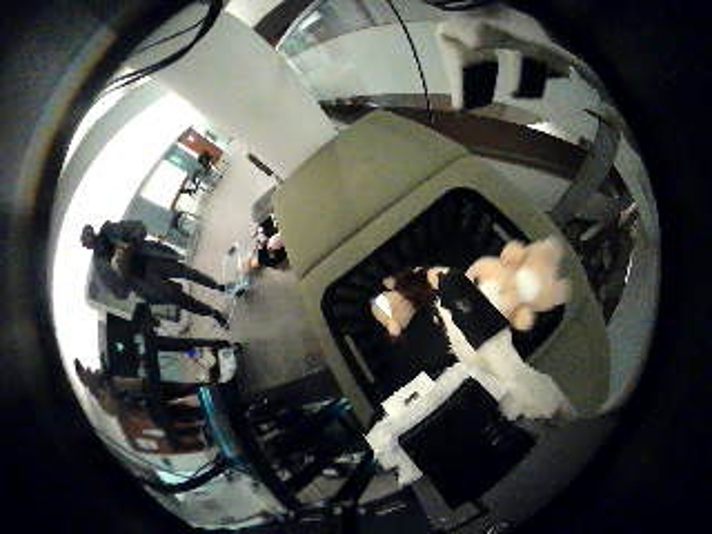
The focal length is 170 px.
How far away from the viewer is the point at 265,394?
0.609 meters

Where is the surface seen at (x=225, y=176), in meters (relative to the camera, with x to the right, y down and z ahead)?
(-3.468, -2.301, 3.462)

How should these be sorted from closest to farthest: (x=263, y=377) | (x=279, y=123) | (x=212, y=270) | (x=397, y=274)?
1. (x=397, y=274)
2. (x=279, y=123)
3. (x=263, y=377)
4. (x=212, y=270)

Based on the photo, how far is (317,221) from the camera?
60.2cm

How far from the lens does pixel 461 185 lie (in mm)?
404

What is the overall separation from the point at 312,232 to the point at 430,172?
450 millimetres

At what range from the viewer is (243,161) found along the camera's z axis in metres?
3.139

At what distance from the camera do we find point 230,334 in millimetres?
1392

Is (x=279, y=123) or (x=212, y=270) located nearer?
(x=279, y=123)

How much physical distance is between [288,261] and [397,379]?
117.8cm

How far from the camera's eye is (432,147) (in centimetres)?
47.7

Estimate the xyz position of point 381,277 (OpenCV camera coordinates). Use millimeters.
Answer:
(67, 37, 405)

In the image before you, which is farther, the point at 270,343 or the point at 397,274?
the point at 270,343

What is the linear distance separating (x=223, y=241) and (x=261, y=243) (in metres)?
1.533

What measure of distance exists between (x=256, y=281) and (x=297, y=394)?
113.5 cm

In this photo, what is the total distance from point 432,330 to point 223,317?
209.5 cm

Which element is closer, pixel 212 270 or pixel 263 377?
pixel 263 377

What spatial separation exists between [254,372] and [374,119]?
197.3 cm

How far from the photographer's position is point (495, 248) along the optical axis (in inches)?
11.10

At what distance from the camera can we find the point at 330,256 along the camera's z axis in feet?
1.745

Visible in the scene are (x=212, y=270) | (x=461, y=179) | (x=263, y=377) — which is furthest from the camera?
(x=212, y=270)

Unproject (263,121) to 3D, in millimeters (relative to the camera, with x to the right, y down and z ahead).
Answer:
(-519, -807, 689)

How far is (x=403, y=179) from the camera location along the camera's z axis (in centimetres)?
48.9
